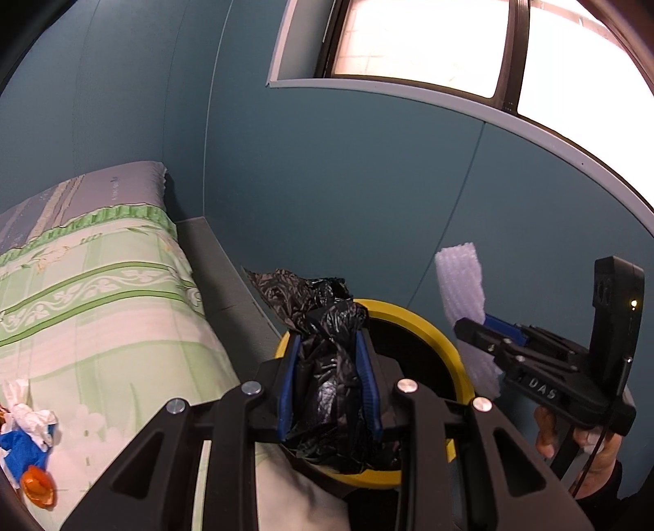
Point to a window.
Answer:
(450, 41)

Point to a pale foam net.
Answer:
(460, 282)

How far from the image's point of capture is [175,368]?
25.2 centimetres

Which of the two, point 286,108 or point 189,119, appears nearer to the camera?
point 286,108

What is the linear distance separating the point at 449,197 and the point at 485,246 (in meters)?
0.089

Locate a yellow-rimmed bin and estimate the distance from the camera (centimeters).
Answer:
(409, 317), 37.6 centimeters

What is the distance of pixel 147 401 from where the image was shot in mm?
200

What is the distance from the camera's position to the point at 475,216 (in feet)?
1.004

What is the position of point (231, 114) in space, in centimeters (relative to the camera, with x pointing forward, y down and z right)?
(87.7, -72.4, -42.6)

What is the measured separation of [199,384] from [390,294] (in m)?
0.364

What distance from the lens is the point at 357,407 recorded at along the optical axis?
0.312ft

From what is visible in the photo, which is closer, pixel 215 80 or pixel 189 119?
pixel 215 80

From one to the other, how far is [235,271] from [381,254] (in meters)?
0.922

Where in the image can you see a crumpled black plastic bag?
(327,368)

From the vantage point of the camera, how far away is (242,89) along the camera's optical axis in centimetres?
74.9

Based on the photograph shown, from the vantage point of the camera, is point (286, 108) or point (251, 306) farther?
point (251, 306)

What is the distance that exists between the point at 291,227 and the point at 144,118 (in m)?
1.198

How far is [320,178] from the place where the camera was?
54.6 centimetres

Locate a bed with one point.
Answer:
(102, 286)

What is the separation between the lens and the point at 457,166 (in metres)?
0.303

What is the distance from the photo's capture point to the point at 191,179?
1.332 metres

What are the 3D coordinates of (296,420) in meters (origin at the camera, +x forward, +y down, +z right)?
(0.087, 0.055, -0.012)
